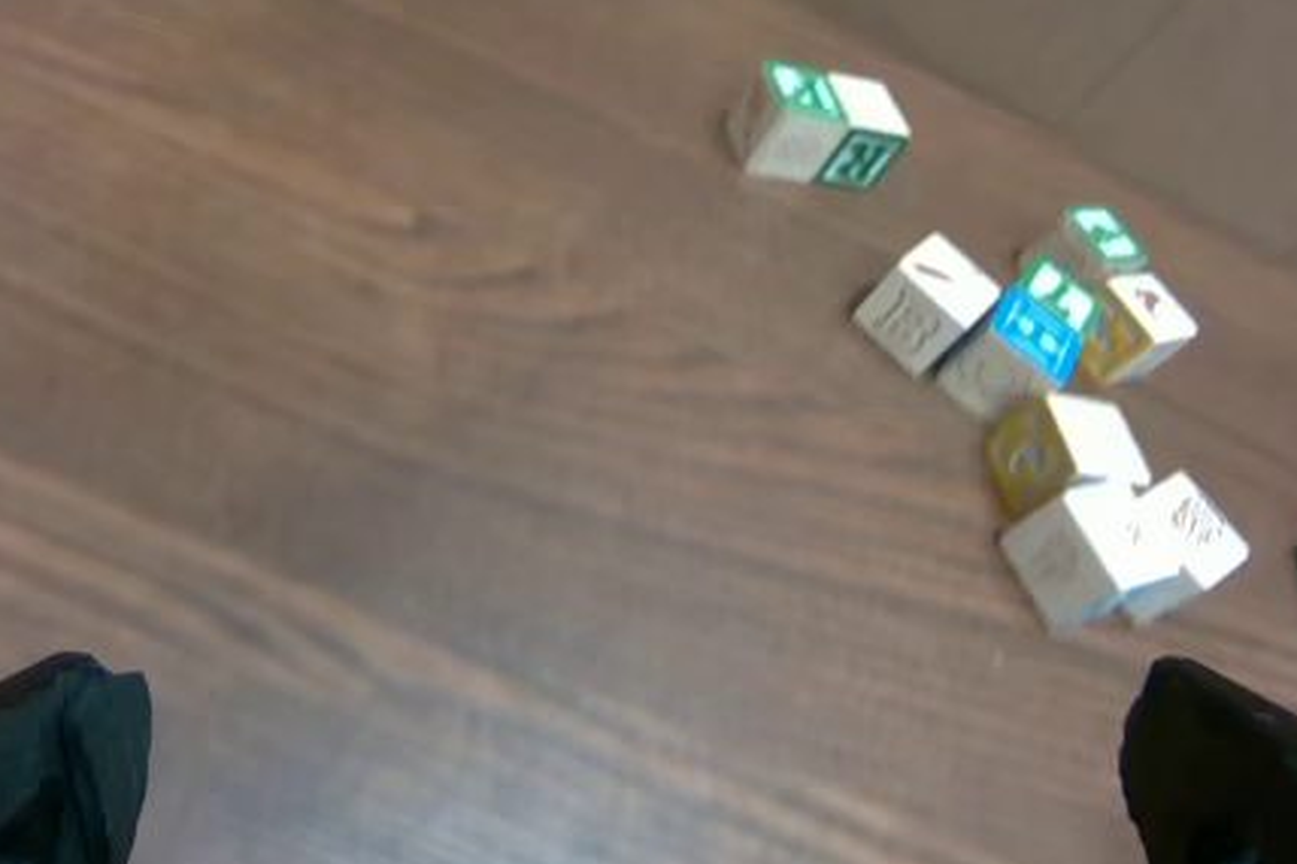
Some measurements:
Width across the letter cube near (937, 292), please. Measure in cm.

4.0 cm

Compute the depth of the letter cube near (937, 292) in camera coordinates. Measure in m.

0.318 m

